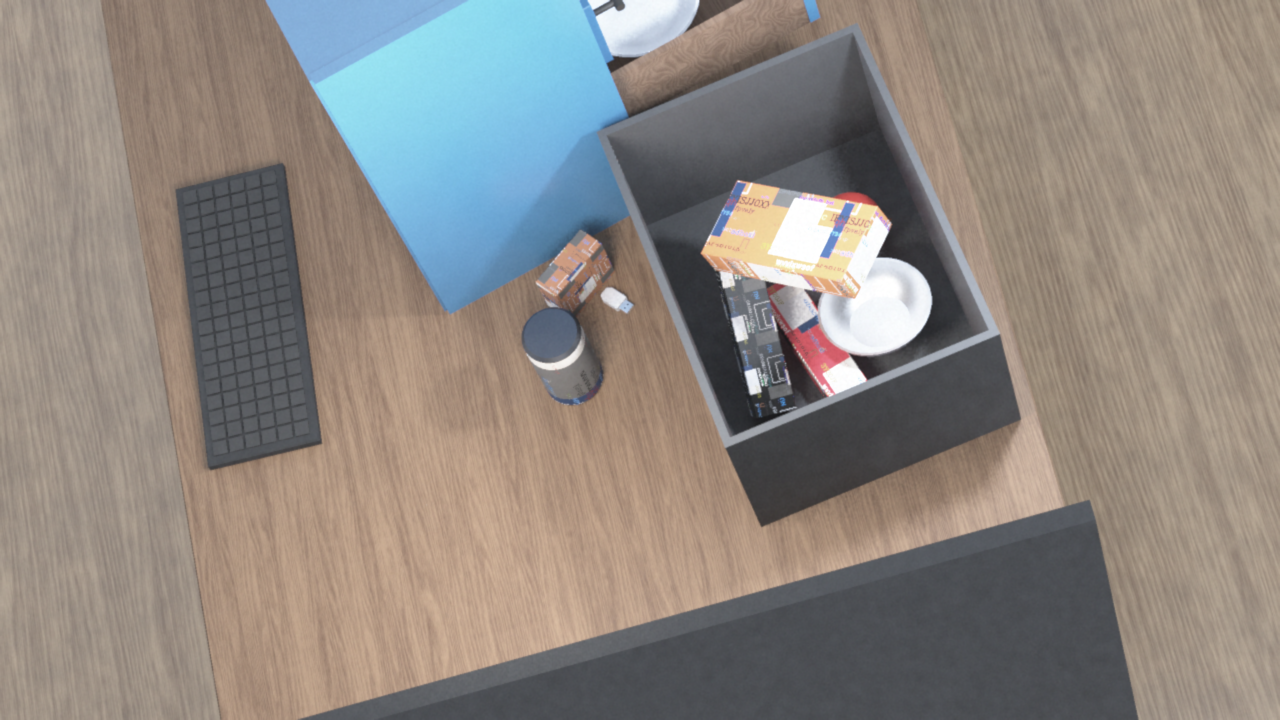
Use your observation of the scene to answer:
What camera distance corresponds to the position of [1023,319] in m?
4.745

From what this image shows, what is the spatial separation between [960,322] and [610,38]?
49.4 cm

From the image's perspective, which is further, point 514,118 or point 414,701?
point 514,118

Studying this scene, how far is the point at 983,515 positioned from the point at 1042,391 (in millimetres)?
1101

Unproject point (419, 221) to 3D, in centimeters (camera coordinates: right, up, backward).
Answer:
(-23.5, 14.8, -365.5)

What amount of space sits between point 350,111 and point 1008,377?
732 mm

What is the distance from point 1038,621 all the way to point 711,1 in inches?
35.57

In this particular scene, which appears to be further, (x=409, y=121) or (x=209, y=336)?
(x=209, y=336)

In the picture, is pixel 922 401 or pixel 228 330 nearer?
pixel 922 401

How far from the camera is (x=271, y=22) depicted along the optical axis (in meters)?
4.050

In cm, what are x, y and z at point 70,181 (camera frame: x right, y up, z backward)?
(-85.5, 26.8, -514.8)

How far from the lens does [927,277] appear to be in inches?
147.24

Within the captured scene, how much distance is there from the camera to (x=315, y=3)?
3.403 m

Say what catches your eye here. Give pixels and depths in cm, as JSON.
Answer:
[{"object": "box", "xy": [756, 344], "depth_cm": 366.0}]

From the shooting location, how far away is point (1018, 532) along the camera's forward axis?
3.020 m

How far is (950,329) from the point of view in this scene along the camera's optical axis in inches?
146.02

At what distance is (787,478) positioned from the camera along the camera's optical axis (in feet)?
11.740

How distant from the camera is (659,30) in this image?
12.344ft
